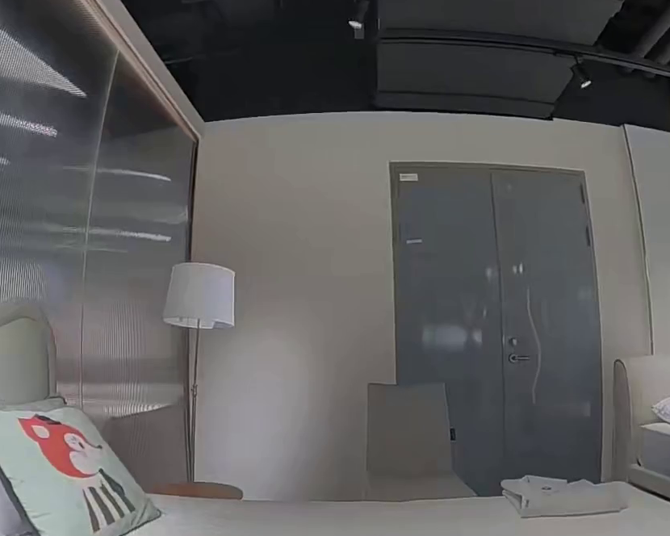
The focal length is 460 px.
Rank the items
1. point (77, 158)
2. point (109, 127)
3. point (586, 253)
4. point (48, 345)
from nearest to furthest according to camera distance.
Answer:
1. point (48, 345)
2. point (77, 158)
3. point (109, 127)
4. point (586, 253)

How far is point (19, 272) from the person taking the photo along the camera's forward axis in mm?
1406

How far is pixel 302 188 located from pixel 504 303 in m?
1.583

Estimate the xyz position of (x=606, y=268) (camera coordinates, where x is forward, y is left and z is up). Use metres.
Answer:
(2.932, -1.936, 0.063)

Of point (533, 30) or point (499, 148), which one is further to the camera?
point (499, 148)

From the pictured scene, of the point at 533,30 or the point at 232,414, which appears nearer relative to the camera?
the point at 533,30

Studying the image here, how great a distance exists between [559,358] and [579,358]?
157mm

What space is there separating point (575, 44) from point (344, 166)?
1734mm

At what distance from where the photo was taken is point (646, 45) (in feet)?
9.646

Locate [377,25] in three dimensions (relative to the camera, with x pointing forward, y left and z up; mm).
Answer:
(2473, -224, 1428)

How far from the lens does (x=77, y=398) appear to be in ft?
5.501

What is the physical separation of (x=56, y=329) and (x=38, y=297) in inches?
6.59

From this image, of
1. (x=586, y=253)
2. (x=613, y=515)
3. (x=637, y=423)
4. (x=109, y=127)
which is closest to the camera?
(x=613, y=515)

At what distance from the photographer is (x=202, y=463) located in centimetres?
269.9

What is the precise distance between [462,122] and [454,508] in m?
2.814

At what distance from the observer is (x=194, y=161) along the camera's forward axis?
3281 mm

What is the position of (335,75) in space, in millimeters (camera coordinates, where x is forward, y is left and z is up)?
(3378, 11, 1488)

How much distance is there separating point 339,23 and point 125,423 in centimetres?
326.8

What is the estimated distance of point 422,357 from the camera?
9.404 ft

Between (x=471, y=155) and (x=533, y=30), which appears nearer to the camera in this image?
(x=533, y=30)

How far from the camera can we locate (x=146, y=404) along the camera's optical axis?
229.7 centimetres

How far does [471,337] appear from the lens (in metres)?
2.884

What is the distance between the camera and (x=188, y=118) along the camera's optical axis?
10.144 feet
